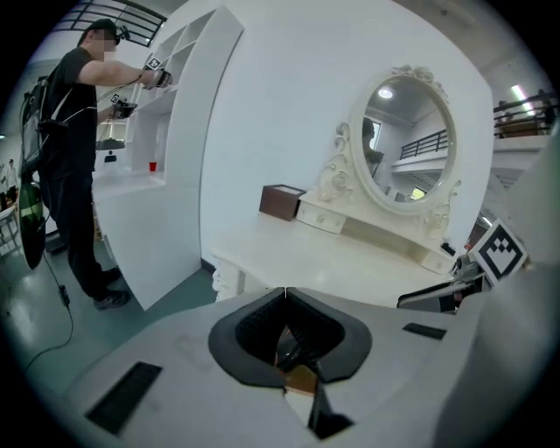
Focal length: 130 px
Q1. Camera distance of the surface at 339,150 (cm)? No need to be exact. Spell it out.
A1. Forty-six centimetres

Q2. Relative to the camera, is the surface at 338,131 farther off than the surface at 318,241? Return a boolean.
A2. True

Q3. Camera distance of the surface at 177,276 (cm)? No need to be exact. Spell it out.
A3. Seventy-nine centimetres

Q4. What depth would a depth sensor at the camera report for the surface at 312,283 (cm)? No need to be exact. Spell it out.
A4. Twenty-three centimetres

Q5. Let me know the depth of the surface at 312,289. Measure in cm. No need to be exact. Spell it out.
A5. Twenty-two centimetres

